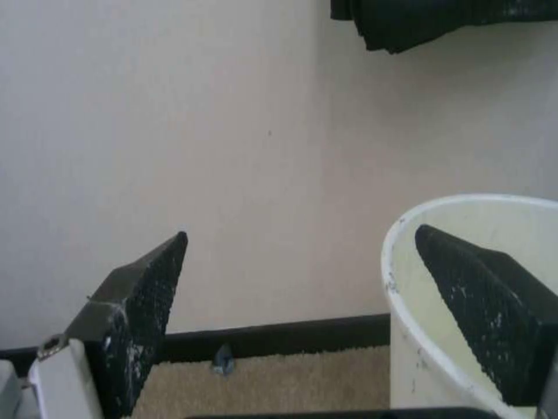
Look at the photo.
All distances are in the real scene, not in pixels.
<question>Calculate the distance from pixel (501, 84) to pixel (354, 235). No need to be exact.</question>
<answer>That's roughly 10 inches.</answer>
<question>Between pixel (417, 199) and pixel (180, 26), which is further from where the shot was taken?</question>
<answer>Pixel (417, 199) lies farther out.</answer>
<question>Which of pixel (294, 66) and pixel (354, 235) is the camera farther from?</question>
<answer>Looks like pixel (354, 235).</answer>
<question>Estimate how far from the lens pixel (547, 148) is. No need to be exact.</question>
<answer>Around 17 inches.</answer>
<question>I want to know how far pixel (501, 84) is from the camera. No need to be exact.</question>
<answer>The depth is 15 inches.</answer>
